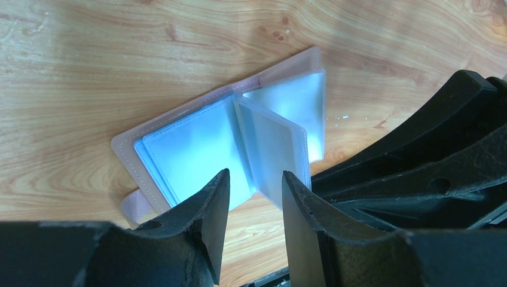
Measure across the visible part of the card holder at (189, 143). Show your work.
Physical size ~ 17.0 cm
Edges: (122, 203), (324, 114)
Apparent size = sqrt((324 - 122)**2 + (203 - 114)**2) = 221 px
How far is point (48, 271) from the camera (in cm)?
3.0
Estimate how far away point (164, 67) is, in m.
0.146
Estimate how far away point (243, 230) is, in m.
0.254
